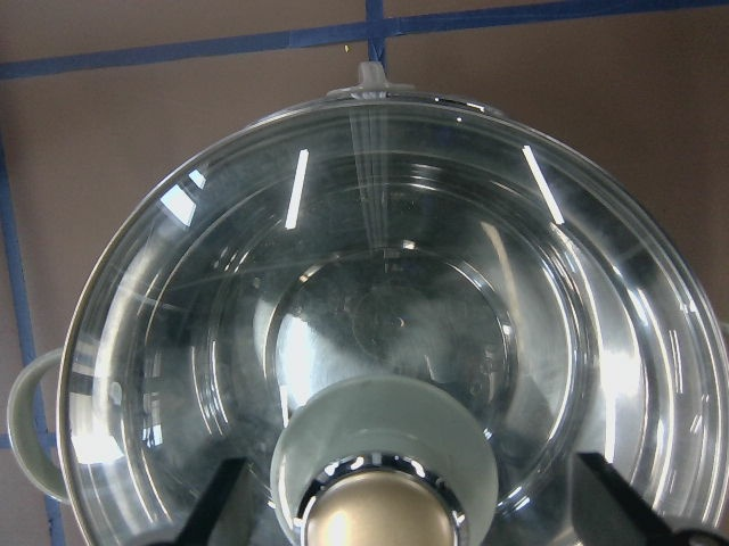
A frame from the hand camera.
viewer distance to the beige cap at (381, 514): 13.0 cm
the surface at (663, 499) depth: 19.3 cm
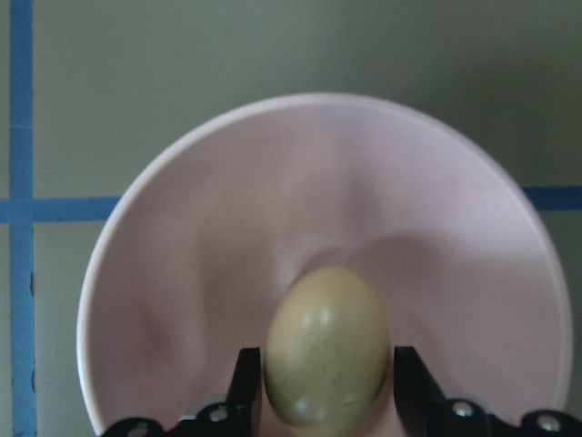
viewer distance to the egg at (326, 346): 13.5 cm
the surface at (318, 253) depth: 16.0 cm
